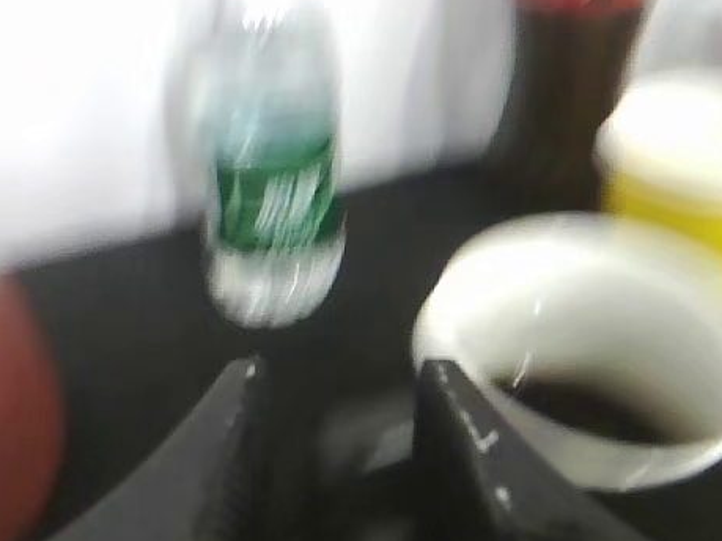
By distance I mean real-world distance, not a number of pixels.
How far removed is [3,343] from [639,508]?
201 mm

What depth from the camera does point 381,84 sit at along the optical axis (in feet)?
1.301

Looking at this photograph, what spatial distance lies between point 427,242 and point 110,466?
0.173 metres

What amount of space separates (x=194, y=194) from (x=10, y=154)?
88mm

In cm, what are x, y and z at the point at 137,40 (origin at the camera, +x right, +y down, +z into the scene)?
(-10.0, -10.3, 33.7)

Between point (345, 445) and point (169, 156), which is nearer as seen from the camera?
point (345, 445)

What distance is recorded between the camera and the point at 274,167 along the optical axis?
0.289 m

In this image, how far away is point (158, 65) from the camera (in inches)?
13.63

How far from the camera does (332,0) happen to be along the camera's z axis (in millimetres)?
361

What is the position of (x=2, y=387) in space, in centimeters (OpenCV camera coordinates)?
(-10.3, 3.4, 22.3)

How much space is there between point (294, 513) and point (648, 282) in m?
0.131

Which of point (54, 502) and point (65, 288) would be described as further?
point (65, 288)

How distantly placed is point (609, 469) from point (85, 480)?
17.8cm

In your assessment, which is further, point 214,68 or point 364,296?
point 364,296

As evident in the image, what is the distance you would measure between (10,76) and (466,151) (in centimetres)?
24.0

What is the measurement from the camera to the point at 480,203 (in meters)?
0.395

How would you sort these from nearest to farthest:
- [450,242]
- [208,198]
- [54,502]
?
[54,502] < [208,198] < [450,242]

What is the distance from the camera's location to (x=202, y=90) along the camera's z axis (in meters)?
0.278

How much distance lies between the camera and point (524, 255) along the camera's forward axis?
0.230m

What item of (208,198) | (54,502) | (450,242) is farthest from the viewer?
(450,242)

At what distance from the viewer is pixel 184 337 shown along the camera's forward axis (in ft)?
1.057

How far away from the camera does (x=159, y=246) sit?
1.224ft

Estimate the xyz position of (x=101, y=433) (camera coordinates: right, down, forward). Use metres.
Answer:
(-0.094, 0.059, 0.284)
